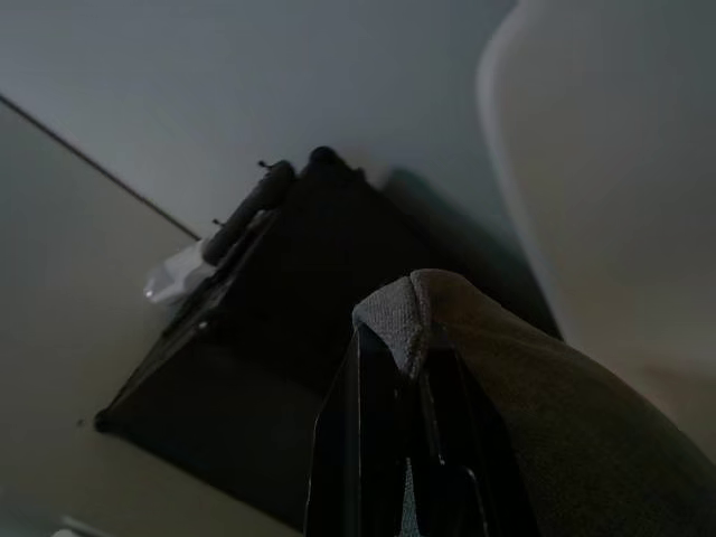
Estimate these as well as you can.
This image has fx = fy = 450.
1. Is it the case that the point at column 112, row 161 lies farther from the camera than the point at column 549, row 286?
Yes
2. Measure the point at column 549, row 286 to the point at column 493, row 124, straight line. (in inches) Round it.
6 inches
3. closer one? the point at column 197, row 272 / the point at column 77, row 102
The point at column 197, row 272
4. Can you tell how far the point at column 278, row 227 is from the camera? (in inches) Round it.
20 inches
5. The point at column 77, row 102 and the point at column 112, row 161: distance? (in inches) Round it.
4 inches
6. Which object, the point at column 577, row 472 or the point at column 493, row 124, has more distance to the camera?
The point at column 493, row 124
7. Now find how far the point at column 278, row 227 is from the point at column 197, row 272. (in inches) Round it.
9 inches
